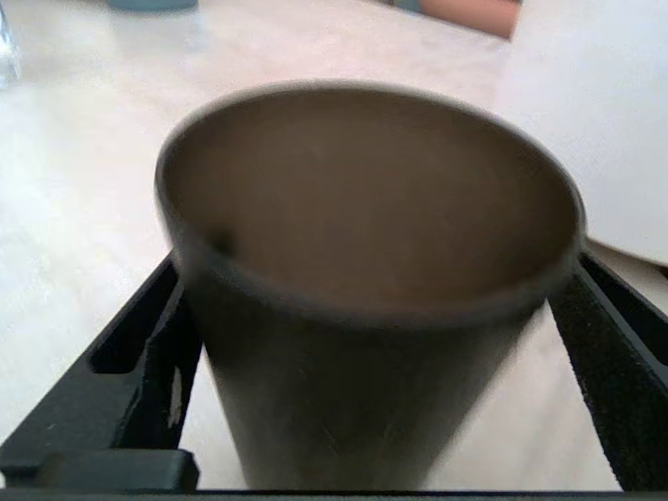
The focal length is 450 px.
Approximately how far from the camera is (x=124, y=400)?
7.4cm

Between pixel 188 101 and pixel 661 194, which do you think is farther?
pixel 188 101

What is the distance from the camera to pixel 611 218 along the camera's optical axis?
237 millimetres

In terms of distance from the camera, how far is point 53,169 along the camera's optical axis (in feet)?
0.993

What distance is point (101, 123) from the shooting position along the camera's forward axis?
36.1 cm

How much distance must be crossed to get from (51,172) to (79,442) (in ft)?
0.938

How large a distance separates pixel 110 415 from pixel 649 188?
24.9 centimetres

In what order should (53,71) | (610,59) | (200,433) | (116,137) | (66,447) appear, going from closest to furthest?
(66,447) → (200,433) → (610,59) → (116,137) → (53,71)

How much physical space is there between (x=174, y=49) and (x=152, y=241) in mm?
363

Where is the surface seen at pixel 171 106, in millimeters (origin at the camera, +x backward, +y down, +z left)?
(-398, -126, 141)

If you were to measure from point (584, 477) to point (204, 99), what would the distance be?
39.4cm

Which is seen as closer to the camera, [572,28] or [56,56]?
[572,28]

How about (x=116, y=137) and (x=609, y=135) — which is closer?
(x=609, y=135)

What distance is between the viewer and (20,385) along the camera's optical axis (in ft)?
0.562

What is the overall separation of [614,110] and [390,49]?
1.318 ft

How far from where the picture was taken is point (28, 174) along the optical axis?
29.6 centimetres

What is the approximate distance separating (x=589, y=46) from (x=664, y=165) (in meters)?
0.067

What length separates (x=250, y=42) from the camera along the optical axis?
56.0cm

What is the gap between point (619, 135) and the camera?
0.716 feet

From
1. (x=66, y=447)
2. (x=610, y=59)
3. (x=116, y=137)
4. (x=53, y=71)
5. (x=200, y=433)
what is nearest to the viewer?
(x=66, y=447)

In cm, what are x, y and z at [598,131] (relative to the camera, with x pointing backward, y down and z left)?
(-22.4, -5.9, -13.2)

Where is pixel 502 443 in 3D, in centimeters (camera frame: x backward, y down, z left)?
(-16.6, 7.2, -6.3)

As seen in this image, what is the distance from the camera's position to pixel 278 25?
0.623 m
